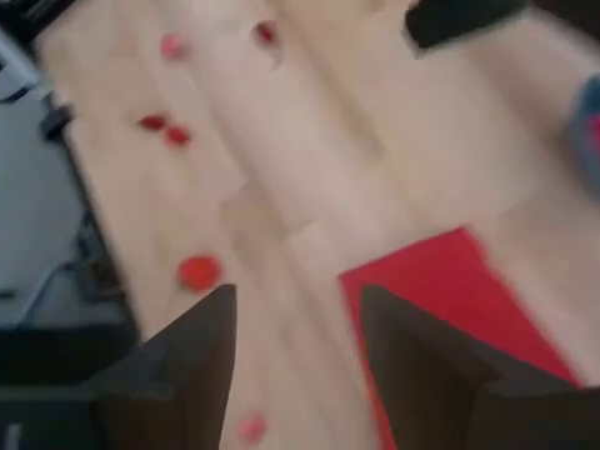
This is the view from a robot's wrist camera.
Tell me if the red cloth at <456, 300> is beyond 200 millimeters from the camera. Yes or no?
yes
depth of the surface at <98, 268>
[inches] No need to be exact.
18 inches from the camera.
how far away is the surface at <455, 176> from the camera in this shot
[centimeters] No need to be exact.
It's 39 centimeters away.
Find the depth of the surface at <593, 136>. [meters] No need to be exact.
It's 0.33 meters away.
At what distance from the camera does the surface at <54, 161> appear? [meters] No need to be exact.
1.59 meters.
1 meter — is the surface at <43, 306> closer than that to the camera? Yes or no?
no
